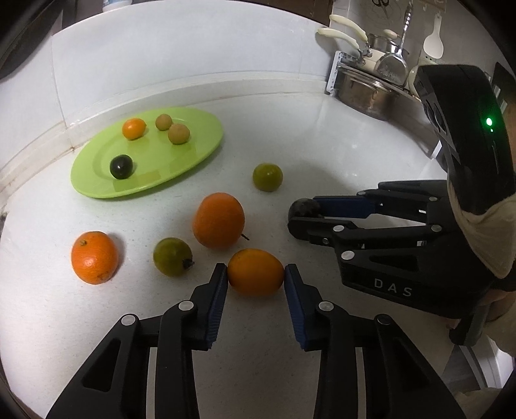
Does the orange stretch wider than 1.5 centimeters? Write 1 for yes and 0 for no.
1
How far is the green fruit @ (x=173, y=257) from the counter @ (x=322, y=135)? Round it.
30 centimeters
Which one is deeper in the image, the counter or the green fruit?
the counter
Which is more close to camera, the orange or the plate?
the orange
